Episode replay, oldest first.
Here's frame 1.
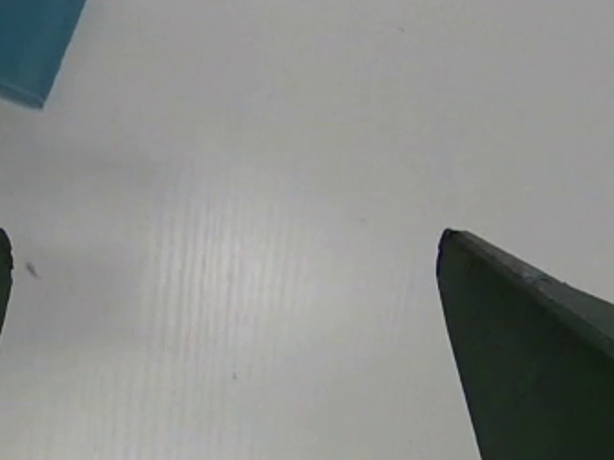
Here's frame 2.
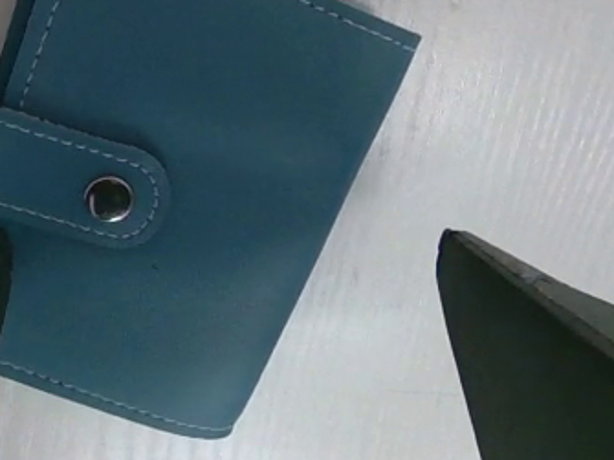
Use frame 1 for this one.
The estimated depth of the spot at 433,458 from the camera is 12.8 inches.
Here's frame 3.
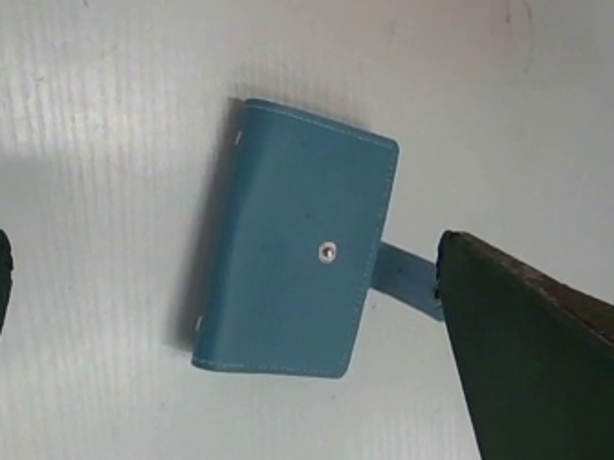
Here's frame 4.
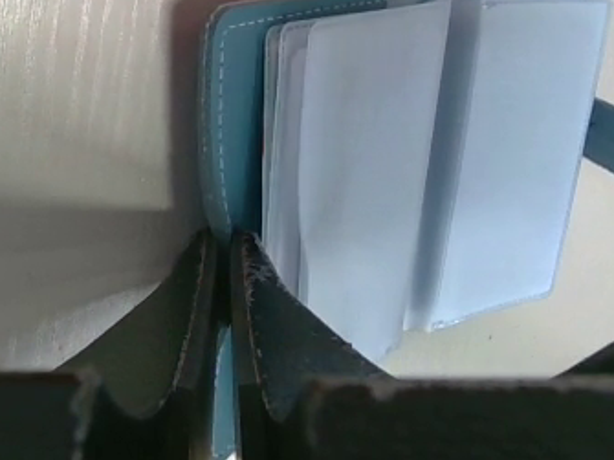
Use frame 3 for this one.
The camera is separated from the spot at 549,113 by 15.5 inches.
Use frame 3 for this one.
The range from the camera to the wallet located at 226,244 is 10.7 inches.
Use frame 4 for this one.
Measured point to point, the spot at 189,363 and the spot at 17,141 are 1.8 inches apart.
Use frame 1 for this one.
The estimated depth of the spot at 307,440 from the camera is 11.8 inches.
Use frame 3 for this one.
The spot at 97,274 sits 10.3 inches from the camera.
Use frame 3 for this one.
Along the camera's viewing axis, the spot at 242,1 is 10.8 inches out.
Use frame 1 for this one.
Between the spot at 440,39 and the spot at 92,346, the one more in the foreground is the spot at 92,346.
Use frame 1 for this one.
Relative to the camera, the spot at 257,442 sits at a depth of 11.5 inches.
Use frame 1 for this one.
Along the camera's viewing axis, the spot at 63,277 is 10.1 inches out.
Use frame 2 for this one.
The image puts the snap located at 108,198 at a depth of 5.6 inches.
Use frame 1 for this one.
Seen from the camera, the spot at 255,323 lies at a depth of 11.4 inches.
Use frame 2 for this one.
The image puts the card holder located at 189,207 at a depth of 6.0 inches.
